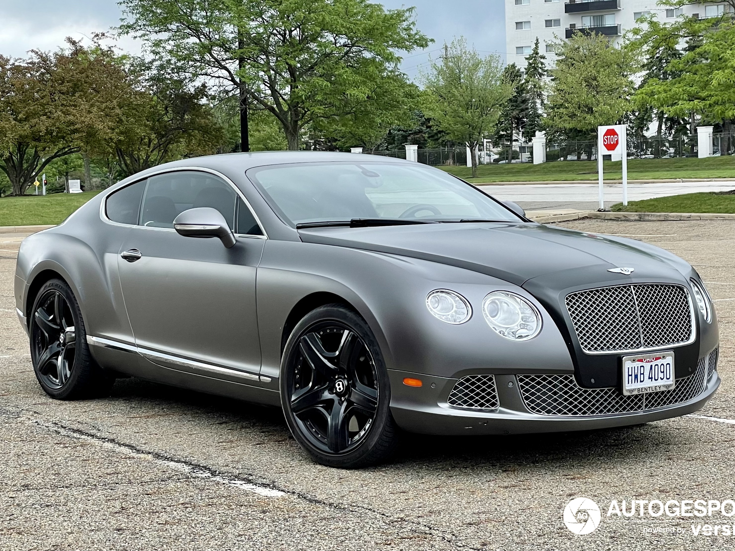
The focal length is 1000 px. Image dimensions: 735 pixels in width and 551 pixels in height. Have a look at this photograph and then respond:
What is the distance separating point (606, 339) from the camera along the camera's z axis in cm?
434

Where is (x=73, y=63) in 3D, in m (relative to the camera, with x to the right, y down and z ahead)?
(-12.03, -8.67, 40.81)

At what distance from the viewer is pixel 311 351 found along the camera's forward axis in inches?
182

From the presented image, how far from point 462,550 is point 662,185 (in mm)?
43828

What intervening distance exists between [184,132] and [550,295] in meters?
42.2

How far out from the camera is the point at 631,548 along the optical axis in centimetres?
347

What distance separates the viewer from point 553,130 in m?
79.9

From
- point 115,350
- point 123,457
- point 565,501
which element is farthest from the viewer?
point 115,350

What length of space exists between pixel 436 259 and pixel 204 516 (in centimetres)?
151

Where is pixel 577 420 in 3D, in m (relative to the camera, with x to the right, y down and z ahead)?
(0.90, 0.62, 4.31)

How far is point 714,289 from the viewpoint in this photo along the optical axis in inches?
443

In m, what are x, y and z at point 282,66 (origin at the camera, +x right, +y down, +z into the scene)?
(-3.30, -8.13, 38.83)

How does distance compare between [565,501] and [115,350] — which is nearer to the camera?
[565,501]

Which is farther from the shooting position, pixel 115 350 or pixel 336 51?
pixel 336 51

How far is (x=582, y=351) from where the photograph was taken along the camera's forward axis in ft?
14.0

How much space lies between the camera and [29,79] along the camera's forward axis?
39330 mm

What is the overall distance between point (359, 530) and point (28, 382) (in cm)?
403

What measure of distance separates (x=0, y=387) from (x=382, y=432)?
3.53m

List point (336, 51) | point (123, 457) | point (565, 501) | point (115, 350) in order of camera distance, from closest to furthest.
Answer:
point (565, 501) → point (123, 457) → point (115, 350) → point (336, 51)

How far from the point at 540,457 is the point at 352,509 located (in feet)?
3.78

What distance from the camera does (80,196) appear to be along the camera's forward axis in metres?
40.7

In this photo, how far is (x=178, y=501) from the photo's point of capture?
4.15 meters

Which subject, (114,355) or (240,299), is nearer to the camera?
(240,299)
